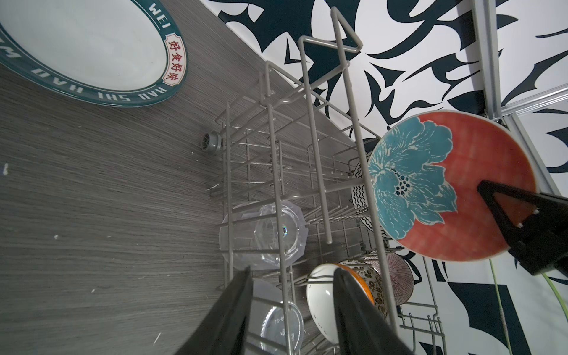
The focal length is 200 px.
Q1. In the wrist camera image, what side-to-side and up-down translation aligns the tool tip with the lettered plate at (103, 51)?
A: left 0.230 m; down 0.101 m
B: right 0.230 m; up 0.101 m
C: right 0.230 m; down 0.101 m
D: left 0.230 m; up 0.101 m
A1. D

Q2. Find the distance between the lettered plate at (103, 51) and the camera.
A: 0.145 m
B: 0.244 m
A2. B

